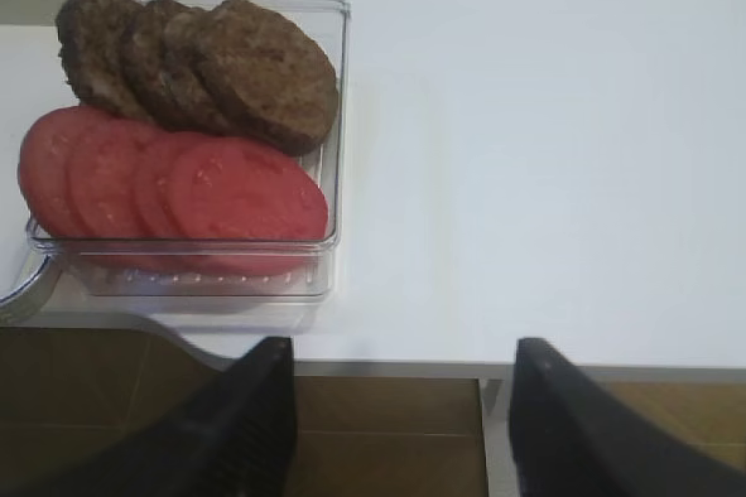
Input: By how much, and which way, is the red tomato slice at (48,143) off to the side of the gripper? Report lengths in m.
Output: 0.157 metres to the left, more or less.
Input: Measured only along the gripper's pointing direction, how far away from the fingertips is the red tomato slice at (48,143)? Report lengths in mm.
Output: 170 millimetres forward.
